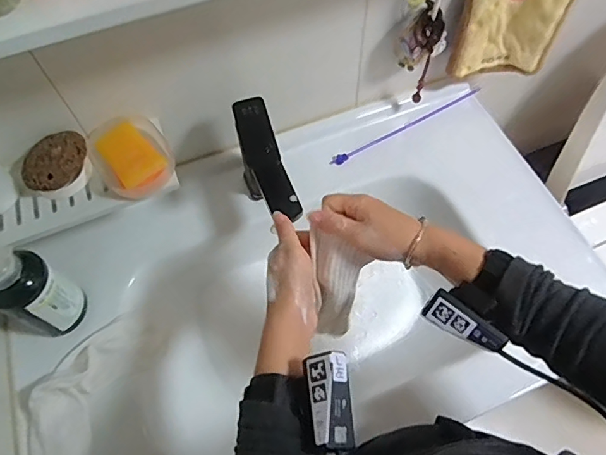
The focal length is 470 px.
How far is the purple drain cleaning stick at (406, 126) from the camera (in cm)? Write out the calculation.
Edge pixels: (329, 164), (479, 89)
Real size ≈ 27.3 cm
Size in the image = √((479 - 329)² + (164 - 89)²) = 168 px
Distance from the camera = focal length × real size / size in the image = 470 × 27.3 / 168 = 76.4 cm
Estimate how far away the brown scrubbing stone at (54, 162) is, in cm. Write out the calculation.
Edge pixels: (22, 162), (84, 162)
Real size ≈ 7.6 cm
Size in the image = 84 - 22 = 62 px
Distance from the camera = focal length × real size / size in the image = 470 × 7.6 / 62 = 57.6 cm
